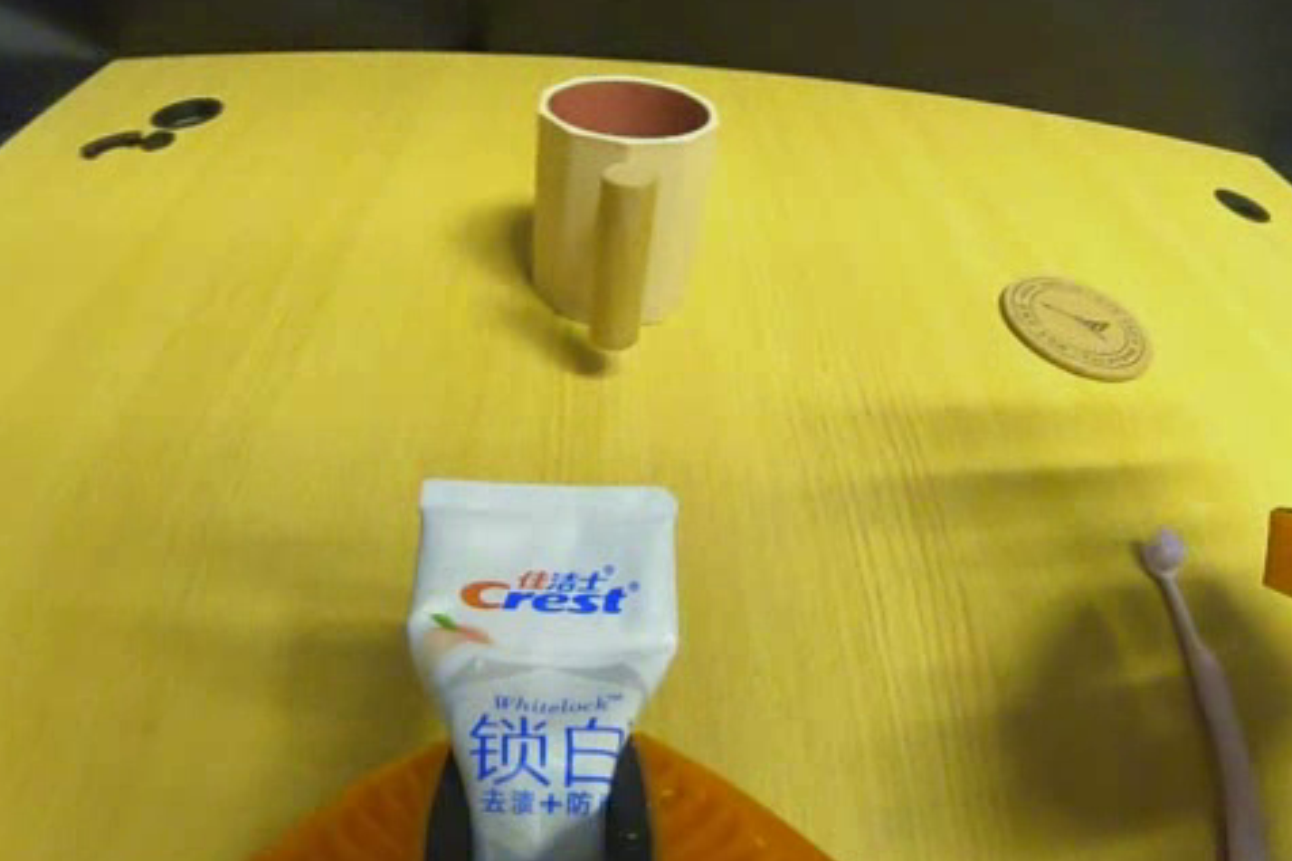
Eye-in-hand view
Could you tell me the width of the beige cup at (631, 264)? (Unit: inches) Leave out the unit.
2.7
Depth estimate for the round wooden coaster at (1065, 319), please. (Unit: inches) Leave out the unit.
16.0
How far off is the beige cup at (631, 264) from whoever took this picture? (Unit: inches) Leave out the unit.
13.0
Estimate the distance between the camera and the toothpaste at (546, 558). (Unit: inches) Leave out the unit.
5.8
